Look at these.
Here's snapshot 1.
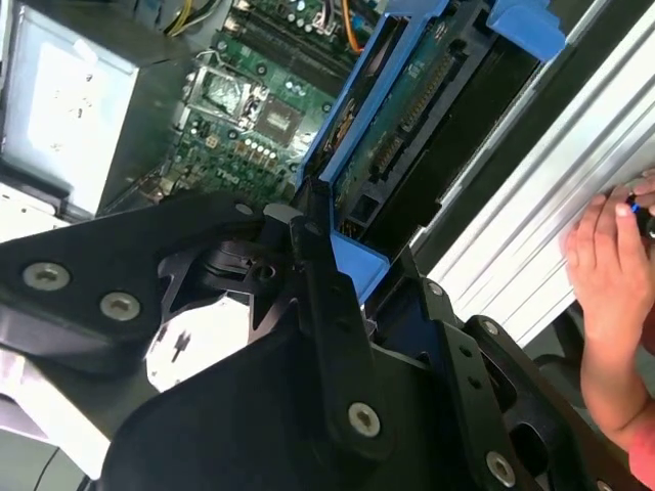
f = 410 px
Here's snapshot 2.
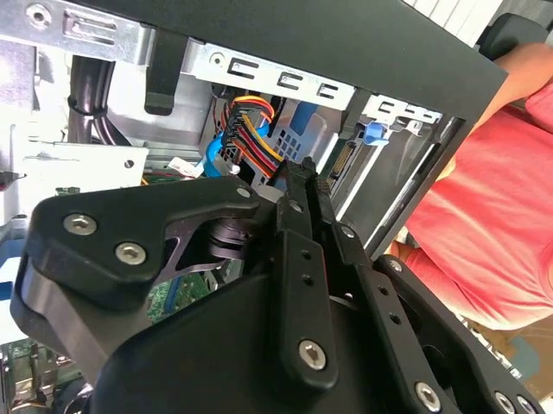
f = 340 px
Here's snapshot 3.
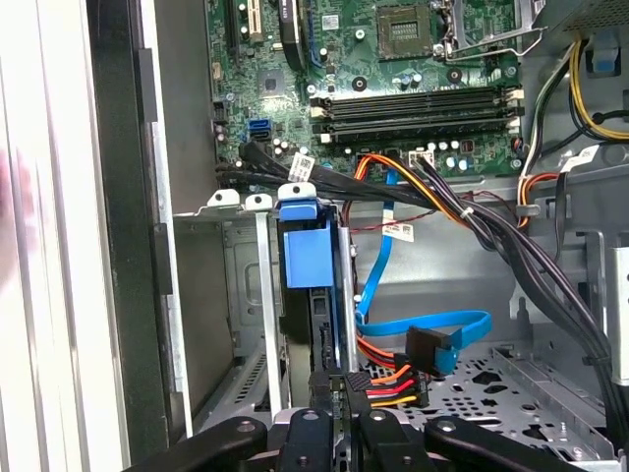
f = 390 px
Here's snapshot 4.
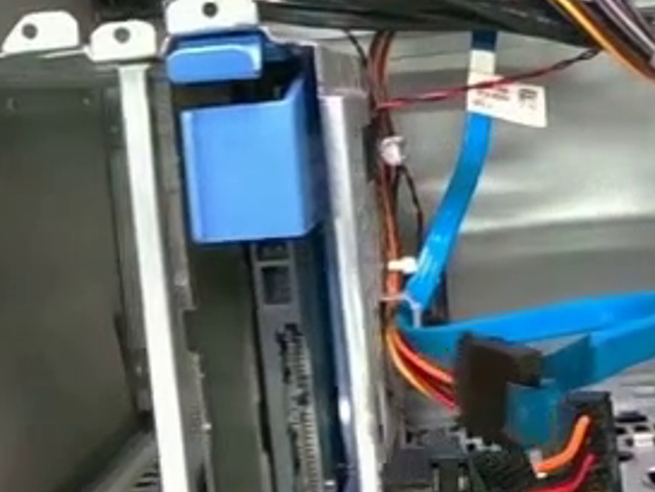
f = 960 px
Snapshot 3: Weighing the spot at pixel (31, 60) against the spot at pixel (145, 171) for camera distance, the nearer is the spot at pixel (145, 171).
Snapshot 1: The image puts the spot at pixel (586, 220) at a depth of 47 cm.
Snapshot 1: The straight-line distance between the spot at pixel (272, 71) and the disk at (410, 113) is 33 cm.
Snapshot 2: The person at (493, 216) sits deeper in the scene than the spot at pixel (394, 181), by 42 cm.
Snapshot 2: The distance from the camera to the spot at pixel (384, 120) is 20 cm.
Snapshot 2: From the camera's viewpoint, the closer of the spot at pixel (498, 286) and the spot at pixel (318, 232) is the spot at pixel (318, 232).
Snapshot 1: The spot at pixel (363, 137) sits 14 cm from the camera.
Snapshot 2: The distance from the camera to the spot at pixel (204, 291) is 37 cm.
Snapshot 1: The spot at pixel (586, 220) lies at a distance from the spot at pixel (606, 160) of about 7 cm.
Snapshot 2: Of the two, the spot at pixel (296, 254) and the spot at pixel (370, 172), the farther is the spot at pixel (370, 172).
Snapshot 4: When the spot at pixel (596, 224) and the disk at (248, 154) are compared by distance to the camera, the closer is the disk at (248, 154).
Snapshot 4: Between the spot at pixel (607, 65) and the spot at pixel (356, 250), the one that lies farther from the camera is the spot at pixel (607, 65).
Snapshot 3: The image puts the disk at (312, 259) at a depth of 18 cm.
